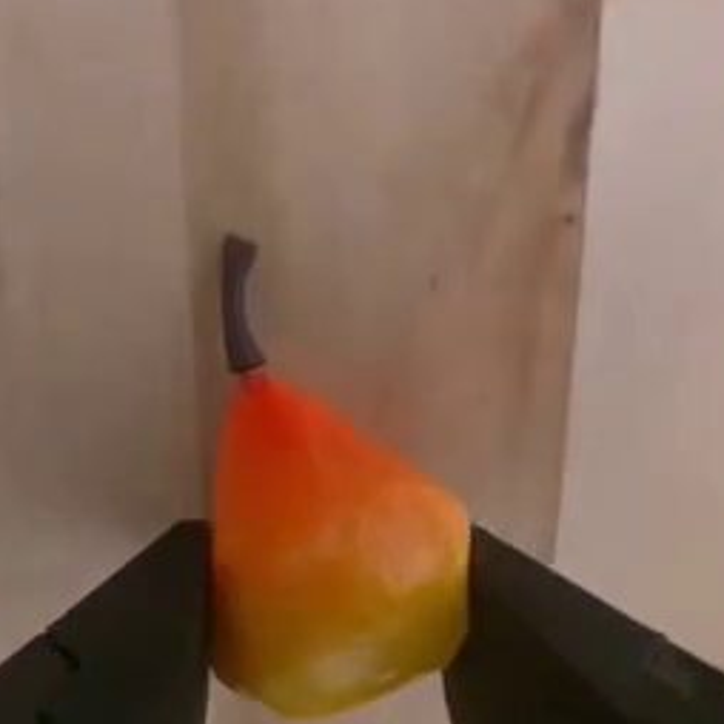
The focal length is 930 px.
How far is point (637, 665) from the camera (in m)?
0.071
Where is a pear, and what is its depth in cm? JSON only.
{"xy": [326, 560], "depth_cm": 9.2}
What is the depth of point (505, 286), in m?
0.110
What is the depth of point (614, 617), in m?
0.080
